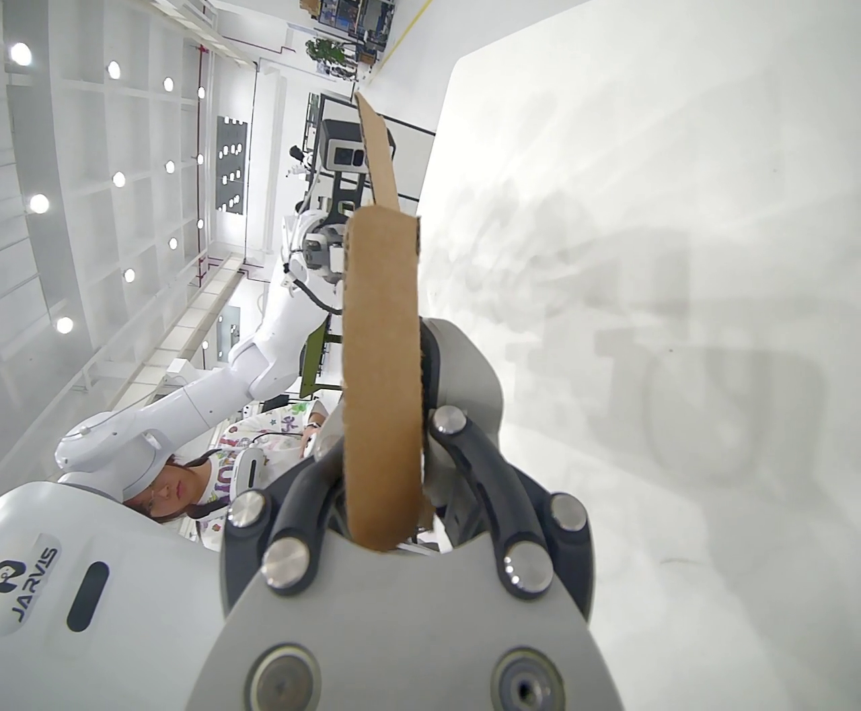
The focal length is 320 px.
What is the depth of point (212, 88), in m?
5.426
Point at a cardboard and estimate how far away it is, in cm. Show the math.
Pixel: (387, 504)
Edge pixels: (343, 323), (418, 321)
Size in the image = sqrt((418 - 343)^2 + (323 - 321)^2) = 75 px
Real size ≈ 1.9 cm
Distance from the camera = focal length * real size / size in the image = 320 * 1.9 / 75 = 8.1 cm
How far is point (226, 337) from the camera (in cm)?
578.9
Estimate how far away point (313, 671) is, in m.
0.045
